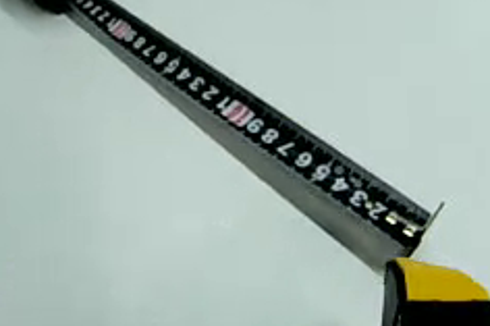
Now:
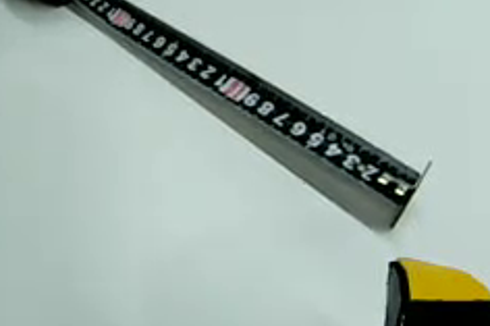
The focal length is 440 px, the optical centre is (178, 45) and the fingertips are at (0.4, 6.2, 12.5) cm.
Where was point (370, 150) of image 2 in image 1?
[379, 186]
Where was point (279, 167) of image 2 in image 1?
[280, 197]
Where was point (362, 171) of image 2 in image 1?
[369, 208]
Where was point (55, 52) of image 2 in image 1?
[52, 59]
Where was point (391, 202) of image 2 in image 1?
[398, 243]
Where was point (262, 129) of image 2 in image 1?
[265, 158]
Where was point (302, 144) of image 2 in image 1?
[306, 177]
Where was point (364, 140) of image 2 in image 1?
[372, 175]
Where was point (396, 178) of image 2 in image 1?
[405, 218]
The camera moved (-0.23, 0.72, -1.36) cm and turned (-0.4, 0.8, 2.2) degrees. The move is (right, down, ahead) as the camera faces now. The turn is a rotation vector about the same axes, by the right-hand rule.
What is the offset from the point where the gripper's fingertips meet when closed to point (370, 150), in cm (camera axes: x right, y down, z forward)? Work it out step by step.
Same point in image 1: (379, 186)
Lens distortion: too large to triangulate
Depth ≈ 17.8 cm
Right of the camera ≈ 8.5 cm
Down from the camera ≈ 4.7 cm
Offset = (right, down, depth) − fingertips = (8.5, 4.7, 17.8) − (0.4, 6.2, 12.5) = (8.1, -1.5, 5.3) cm
If I closed now, would that point be between the fingertips? no
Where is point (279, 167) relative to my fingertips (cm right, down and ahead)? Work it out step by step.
Same point in image 1: (280, 197)
Lens distortion: too large to triangulate
Depth ≈ 19.0 cm
Right of the camera ≈ 4.5 cm
Down from the camera ≈ 5.5 cm
Offset = (right, down, depth) − fingertips = (4.5, 5.5, 19.0) − (0.4, 6.2, 12.5) = (4.1, -0.7, 6.5) cm
If I closed now, would that point be between the fingertips? no
